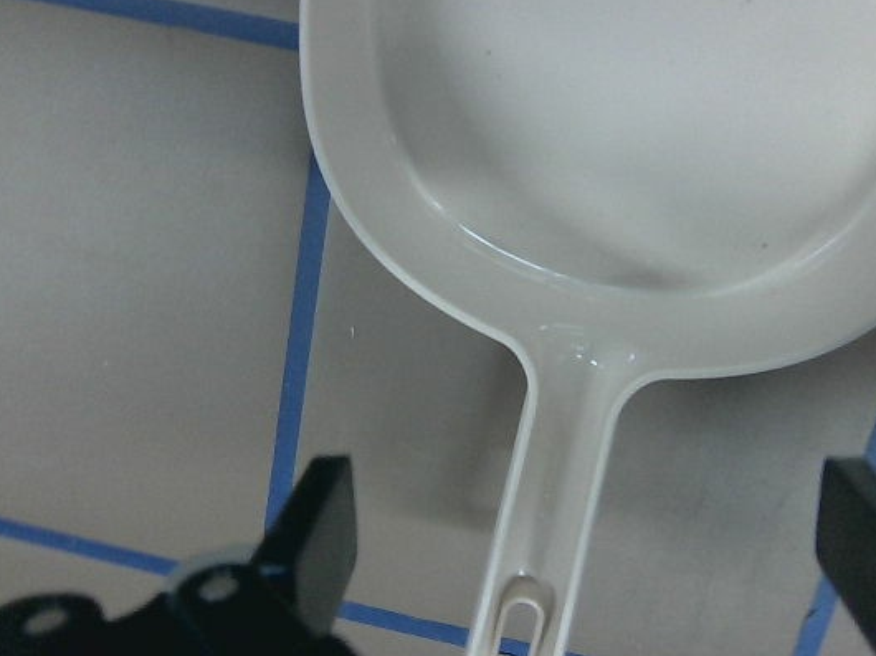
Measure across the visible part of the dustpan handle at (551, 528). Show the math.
True size ≈ 3.1 cm
Edges: (497, 517), (589, 537)
Apparent size = √((589 - 497)² + (537 - 517)²) = 94 px
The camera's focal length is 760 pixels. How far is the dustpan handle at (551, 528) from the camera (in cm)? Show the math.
Depth = focal length × true size / apparent size = 760 × 3.1 / 94 = 25.1 cm
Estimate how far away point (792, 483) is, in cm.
30.4
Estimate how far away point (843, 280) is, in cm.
27.1
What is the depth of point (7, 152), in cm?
30.7
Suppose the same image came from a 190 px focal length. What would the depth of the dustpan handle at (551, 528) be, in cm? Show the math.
Depth = focal length × true size / apparent size = 190 × 3.1 / 94 = 6.3 cm
